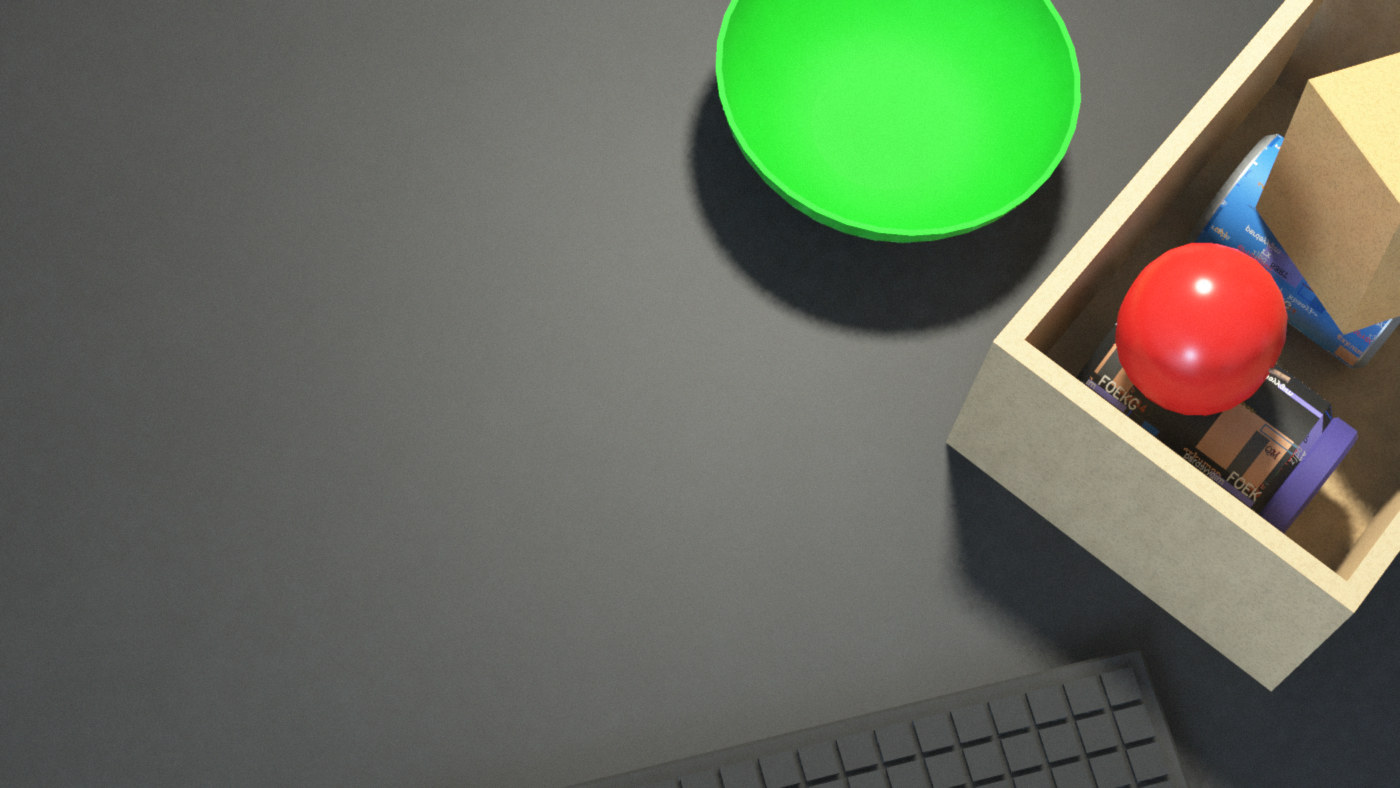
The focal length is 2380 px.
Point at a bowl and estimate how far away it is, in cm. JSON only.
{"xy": [899, 107], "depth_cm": 127.2}
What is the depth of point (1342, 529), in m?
1.196
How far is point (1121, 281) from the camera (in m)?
1.242
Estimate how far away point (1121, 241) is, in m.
1.169
